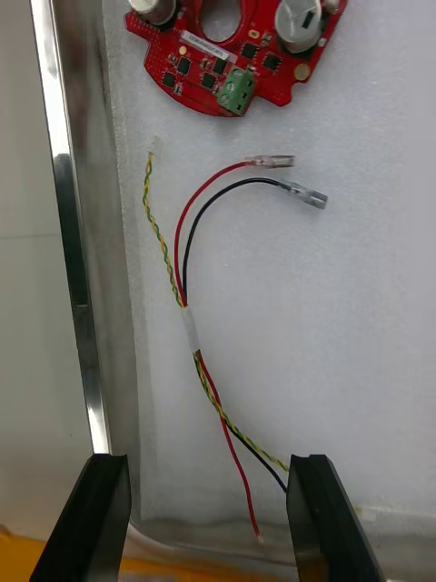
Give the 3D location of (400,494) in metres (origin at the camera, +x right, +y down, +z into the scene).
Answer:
(0.094, 0.101, 0.175)

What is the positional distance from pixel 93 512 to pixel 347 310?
0.429 ft

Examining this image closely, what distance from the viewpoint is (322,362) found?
17.3 centimetres

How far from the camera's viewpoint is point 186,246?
0.587 feet

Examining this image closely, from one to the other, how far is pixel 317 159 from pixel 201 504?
190 mm

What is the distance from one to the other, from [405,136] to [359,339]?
0.293 ft

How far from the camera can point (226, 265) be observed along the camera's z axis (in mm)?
176

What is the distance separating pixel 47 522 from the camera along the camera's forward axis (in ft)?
0.82

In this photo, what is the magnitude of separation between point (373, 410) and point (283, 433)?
0.05 metres

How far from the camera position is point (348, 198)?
0.513 feet

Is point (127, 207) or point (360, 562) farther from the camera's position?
point (127, 207)

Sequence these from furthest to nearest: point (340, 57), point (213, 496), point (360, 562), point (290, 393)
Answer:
point (213, 496)
point (290, 393)
point (340, 57)
point (360, 562)

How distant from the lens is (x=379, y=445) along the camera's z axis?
0.569ft

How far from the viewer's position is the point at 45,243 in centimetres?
20.8

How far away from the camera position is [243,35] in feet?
0.49

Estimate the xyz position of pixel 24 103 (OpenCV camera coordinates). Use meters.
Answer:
(-0.102, -0.102, 0.193)

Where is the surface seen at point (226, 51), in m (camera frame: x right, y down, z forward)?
(0.007, -0.103, 0.152)

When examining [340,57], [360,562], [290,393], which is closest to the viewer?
[360,562]

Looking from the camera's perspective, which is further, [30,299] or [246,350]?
[30,299]

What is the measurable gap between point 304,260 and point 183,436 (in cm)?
11.6

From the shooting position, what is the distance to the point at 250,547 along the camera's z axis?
0.18 metres

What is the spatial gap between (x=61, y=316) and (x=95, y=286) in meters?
0.06

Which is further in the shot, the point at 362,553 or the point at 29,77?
the point at 29,77
